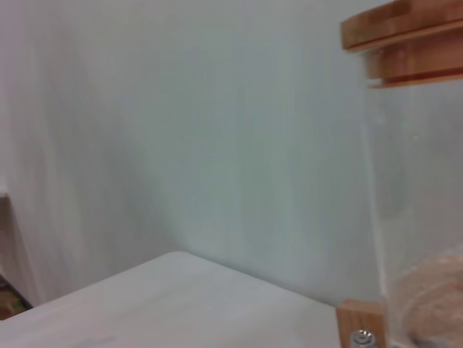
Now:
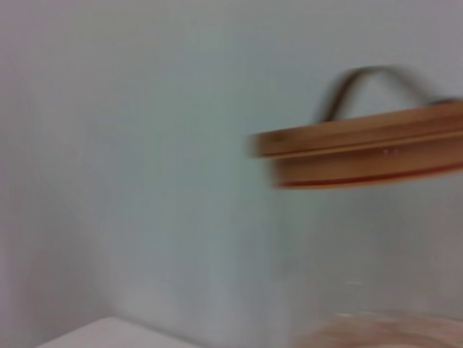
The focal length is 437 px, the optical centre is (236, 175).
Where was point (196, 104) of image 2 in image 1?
[253, 22]
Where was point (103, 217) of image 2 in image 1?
[158, 152]
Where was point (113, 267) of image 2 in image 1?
[168, 202]
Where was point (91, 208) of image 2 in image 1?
[145, 143]
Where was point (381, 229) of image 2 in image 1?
out of view
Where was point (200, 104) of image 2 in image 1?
[258, 23]
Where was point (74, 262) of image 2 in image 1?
[131, 197]
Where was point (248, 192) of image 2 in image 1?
[311, 120]
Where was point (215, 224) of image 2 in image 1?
[274, 157]
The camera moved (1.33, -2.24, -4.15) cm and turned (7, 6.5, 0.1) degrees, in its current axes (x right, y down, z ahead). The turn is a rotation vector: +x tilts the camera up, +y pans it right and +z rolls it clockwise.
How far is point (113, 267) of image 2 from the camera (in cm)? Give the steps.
Match in image 1: (168, 202)
Lens distortion: small
With the camera's turn undone = (168, 202) rotated by (-7, -6.5, -0.1) degrees = (115, 258)
Shift in y = 258 - 267 = -9 px, too small to triangulate
Depth ≈ 83.9 cm
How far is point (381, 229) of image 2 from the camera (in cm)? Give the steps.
Match in image 1: out of view, so can't triangulate
Depth ≈ 44.1 cm
